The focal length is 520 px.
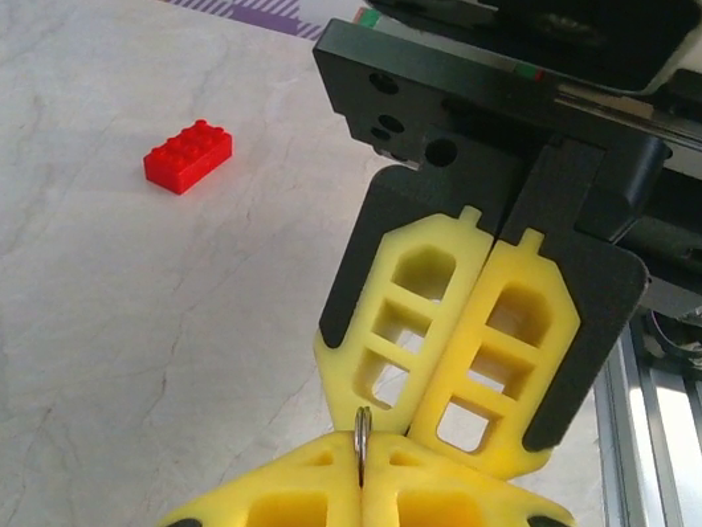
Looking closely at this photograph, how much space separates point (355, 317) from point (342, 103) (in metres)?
0.053

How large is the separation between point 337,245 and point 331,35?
10.10 inches

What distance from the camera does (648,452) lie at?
0.938 ft

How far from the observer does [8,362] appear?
26.6 centimetres

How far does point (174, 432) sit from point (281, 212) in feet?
0.576

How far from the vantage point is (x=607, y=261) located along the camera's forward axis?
3.53 inches

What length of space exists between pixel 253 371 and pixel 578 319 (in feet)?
0.722

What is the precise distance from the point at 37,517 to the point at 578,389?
0.764ft

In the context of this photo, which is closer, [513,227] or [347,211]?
[513,227]

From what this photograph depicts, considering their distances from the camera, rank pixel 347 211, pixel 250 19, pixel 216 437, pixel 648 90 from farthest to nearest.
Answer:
1. pixel 250 19
2. pixel 347 211
3. pixel 216 437
4. pixel 648 90

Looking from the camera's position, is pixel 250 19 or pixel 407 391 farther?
pixel 250 19

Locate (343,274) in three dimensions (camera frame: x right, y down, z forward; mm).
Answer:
(-1, 2, 106)

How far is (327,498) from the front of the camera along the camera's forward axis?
7.0 centimetres

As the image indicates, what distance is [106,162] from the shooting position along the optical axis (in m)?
0.387

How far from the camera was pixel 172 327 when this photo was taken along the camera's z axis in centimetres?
29.6

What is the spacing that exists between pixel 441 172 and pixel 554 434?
2.09 inches

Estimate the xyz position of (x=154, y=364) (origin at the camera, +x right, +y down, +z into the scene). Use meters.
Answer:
(-0.105, 0.054, 0.278)

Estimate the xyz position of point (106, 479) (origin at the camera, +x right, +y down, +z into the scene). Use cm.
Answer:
(-11.1, 9.8, 23.5)

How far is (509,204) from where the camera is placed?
0.100 meters

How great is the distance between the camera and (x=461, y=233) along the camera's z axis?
0.099 metres

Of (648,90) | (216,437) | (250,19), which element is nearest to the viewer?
(648,90)

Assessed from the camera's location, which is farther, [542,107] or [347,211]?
[347,211]

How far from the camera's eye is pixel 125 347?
0.283m
